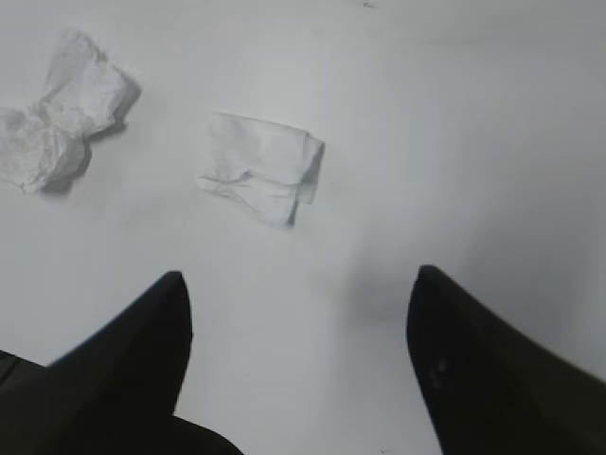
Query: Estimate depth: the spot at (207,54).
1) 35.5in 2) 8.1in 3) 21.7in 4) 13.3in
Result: 2)
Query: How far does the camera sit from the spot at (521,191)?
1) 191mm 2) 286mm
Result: 1)
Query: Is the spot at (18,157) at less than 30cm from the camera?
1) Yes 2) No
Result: 1)
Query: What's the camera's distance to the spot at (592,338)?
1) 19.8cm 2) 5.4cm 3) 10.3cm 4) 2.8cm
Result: 1)
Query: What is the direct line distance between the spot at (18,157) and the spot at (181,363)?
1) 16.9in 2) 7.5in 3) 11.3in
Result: 2)
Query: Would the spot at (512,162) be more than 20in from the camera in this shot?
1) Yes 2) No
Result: 2)
